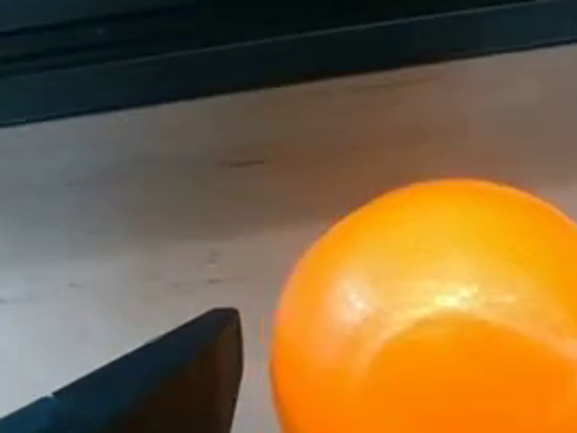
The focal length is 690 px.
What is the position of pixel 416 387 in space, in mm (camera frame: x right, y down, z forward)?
(15, 20, 80)

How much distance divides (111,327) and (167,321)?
10 mm

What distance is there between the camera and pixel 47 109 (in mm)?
115

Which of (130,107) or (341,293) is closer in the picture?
(341,293)

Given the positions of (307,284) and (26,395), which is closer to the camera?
(307,284)

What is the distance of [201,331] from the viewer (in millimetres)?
99

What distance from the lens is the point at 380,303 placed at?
81mm

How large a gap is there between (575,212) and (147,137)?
0.076m

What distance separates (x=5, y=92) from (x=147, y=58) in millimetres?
23

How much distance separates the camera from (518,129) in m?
0.116

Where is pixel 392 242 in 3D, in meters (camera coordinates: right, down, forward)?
(0.013, 0.003, 0.084)

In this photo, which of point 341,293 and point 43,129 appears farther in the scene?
point 43,129

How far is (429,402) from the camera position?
0.080m

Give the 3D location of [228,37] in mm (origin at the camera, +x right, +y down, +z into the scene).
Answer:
(-8, -27, 107)

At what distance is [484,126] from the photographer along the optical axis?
117 mm

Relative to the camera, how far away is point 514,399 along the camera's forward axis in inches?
3.10

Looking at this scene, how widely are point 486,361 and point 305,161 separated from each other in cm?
5.5

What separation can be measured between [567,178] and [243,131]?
0.057m

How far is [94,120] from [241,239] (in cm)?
3.2

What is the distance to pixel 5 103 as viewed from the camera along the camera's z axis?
11.7 cm

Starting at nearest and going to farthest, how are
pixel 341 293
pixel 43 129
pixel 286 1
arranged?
pixel 341 293 < pixel 286 1 < pixel 43 129

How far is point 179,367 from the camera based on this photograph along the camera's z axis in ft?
0.288

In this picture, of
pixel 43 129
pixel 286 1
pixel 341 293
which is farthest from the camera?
pixel 43 129
